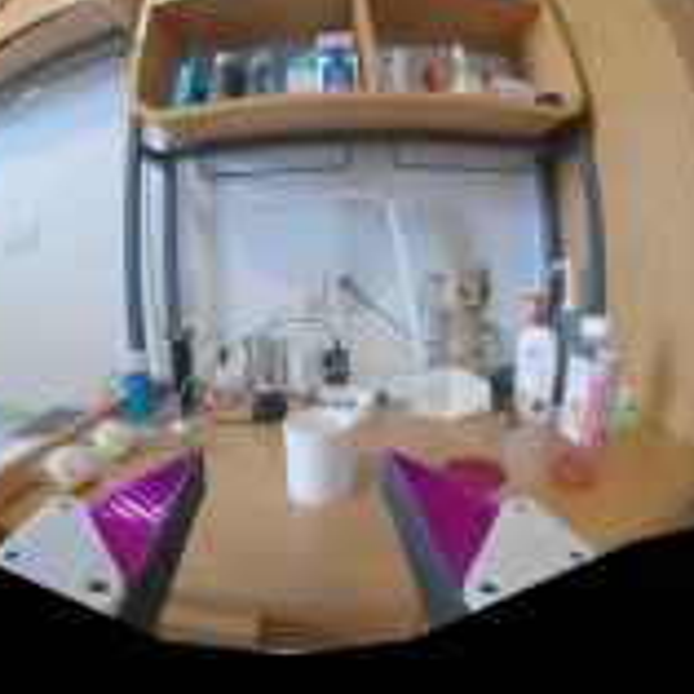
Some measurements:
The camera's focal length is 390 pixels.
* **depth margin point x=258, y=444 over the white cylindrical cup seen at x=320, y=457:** 166 millimetres.
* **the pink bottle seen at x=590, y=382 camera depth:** 330 millimetres.
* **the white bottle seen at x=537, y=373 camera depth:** 593 millimetres.
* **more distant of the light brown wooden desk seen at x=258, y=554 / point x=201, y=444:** Point x=201, y=444.
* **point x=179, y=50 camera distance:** 593 millimetres.
